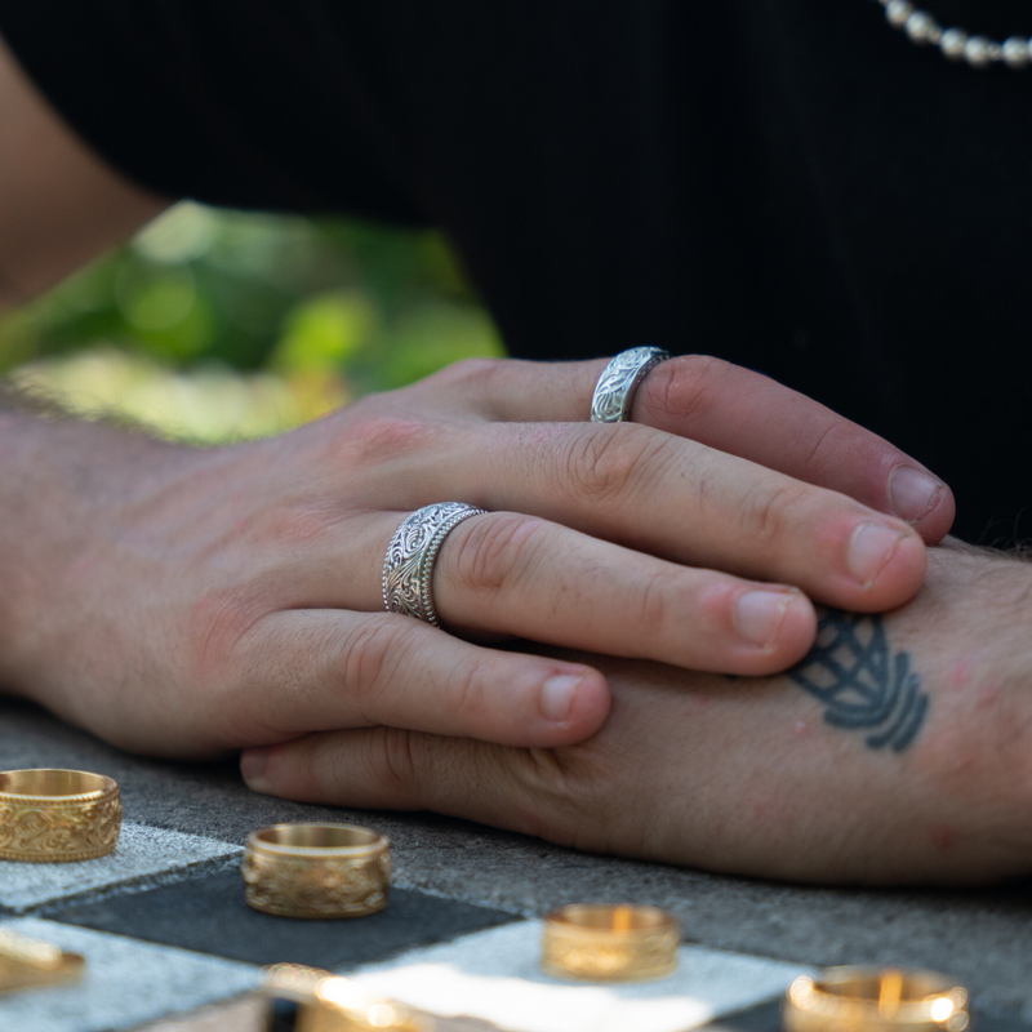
What's the span of the gold ring at <316, 870> along its longest direction?
2.2 cm.
Give me the depth of the silver ring at <419, 557>.
Options: 33.4 cm | 52.4 cm | 129.1 cm | 82.2 cm
33.4 cm
Let me know the depth of the gold ring at <316, 870>.
Options: 13.4 cm | 27.1 cm
27.1 cm
